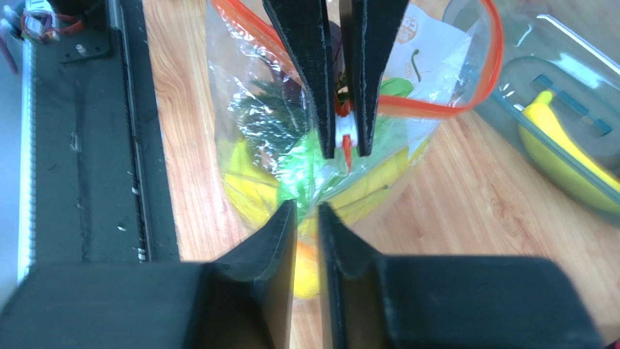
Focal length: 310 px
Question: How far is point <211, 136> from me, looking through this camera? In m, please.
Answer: 0.389 metres.

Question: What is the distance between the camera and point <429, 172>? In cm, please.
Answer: 36.9 centimetres.

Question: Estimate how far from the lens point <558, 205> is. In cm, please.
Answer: 35.4 centimetres.

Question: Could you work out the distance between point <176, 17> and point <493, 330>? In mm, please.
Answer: 535 millimetres.

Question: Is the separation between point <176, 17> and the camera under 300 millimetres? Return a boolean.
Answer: False

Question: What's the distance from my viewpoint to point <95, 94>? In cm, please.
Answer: 41.0 centimetres.

